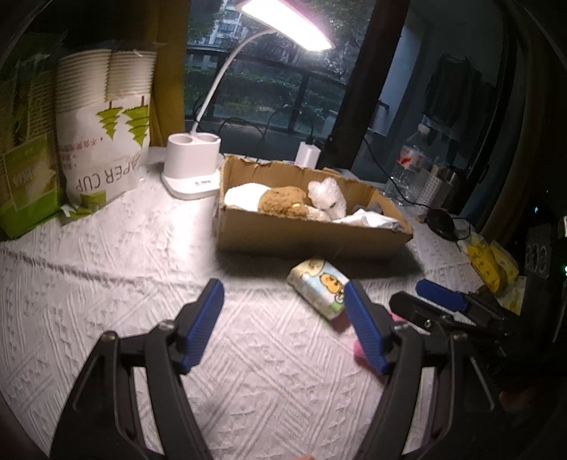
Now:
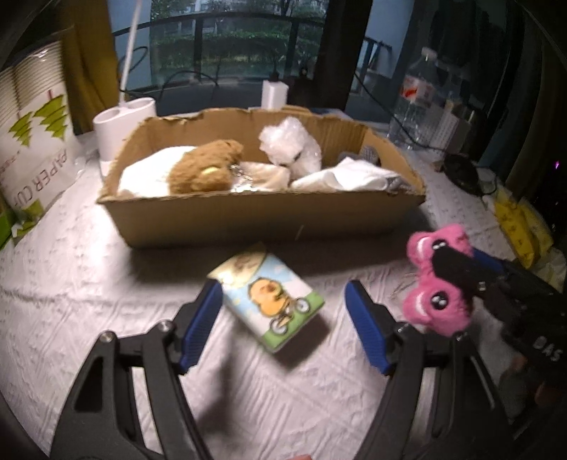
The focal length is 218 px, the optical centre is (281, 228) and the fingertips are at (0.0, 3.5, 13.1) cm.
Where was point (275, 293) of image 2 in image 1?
[334, 282]
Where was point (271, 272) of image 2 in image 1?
[329, 270]
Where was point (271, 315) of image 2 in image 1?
[334, 292]
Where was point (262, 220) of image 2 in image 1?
[322, 240]
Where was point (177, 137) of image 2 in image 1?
[248, 176]
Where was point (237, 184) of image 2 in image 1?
[309, 216]
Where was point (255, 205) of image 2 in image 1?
[319, 230]
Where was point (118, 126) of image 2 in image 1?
[189, 151]
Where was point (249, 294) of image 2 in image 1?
[320, 280]
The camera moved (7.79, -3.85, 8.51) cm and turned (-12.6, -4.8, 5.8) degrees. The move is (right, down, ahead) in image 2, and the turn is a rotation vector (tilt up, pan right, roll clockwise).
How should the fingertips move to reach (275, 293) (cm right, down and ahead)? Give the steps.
In image 1: (334, 282)
Lens distortion: small
With the camera's turn undone = (334, 282) rotated by (12.6, 4.8, -5.8) degrees = (355, 227)
Parallax in x = 355 − 275 = 80 px
Pixels from centre = 355 − 281 = 74 px
Depth = (focal length × move right − pixels from centre × move ahead) ÷ parallax = (218 × 7.79 − 74 × 8.51) ÷ 80 = (1698.22 − 629.74) ÷ 80 = 1068.48 ÷ 80 = 13.4 cm
Right of the camera ≈ -0.4 cm
Down from the camera ≈ 4.2 cm
From the fingertips = (right, down, depth) − fingertips = (-0.4, 4.2, 13.4) − (0.0, 3.5, 13.1) = (-0.4, 0.7, 0.3) cm
Would closing now pinch that exact spot? yes
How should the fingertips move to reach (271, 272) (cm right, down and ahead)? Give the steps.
In image 1: (329, 270)
Lens distortion: small
With the camera's turn undone = (329, 270) rotated by (12.6, 4.8, -5.8) degrees = (349, 216)
Parallax in x = 349 − 271 = 78 px
Pixels from centre = 349 − 281 = 68 px
Depth = (focal length × move right − pixels from centre × move ahead) ÷ parallax = (218 × 7.79 − 68 × 8.51) ÷ 78 = (1698.22 − 578.68) ÷ 78 = 1119.54 ÷ 78 = 14.4 cm
Right of the camera = (x − centre x) × depth ÷ focal length = (271 − 281) × 14.4 ÷ 218 = -0.7 cm
Down from the camera = (y − centre y) × depth ÷ focal length = (272 − 228) × 14.4 ÷ 218 = 2.9 cm
From the fingertips = (right, down, depth) − fingertips = (-0.7, 2.9, 14.4) − (0.0, 3.5, 13.1) = (-0.7, -0.6, 1.3) cm
Would closing now pinch that exact spot? maybe
